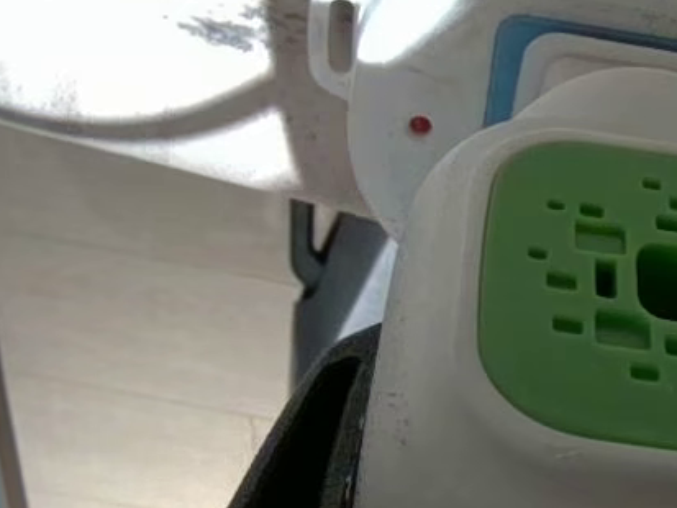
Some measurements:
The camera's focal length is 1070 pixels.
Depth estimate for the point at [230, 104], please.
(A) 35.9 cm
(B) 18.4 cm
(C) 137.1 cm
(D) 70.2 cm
B
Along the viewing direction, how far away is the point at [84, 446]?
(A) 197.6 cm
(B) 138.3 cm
B
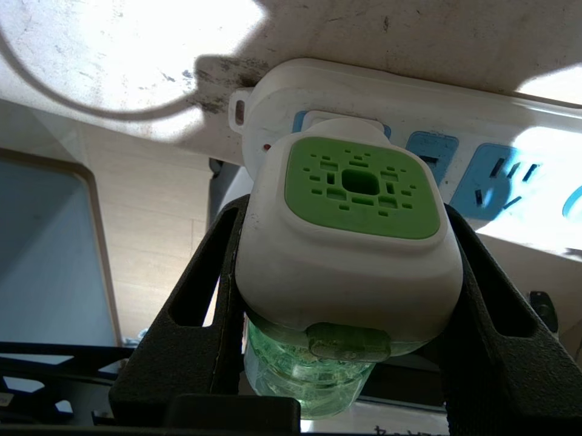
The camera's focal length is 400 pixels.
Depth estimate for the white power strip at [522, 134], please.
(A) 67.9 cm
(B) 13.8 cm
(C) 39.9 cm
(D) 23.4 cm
B
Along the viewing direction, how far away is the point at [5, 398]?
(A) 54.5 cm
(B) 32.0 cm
B
